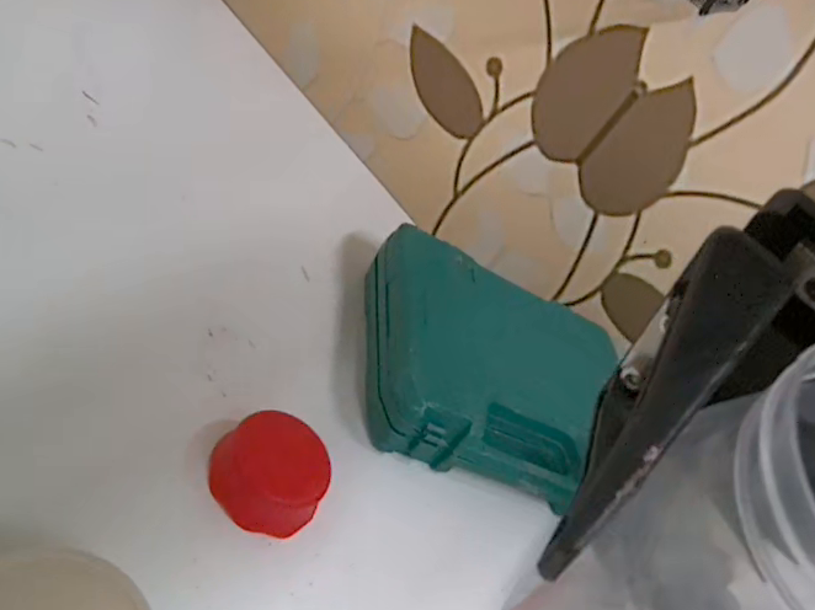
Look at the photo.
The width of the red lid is 0.069m.
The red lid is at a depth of 0.487m.
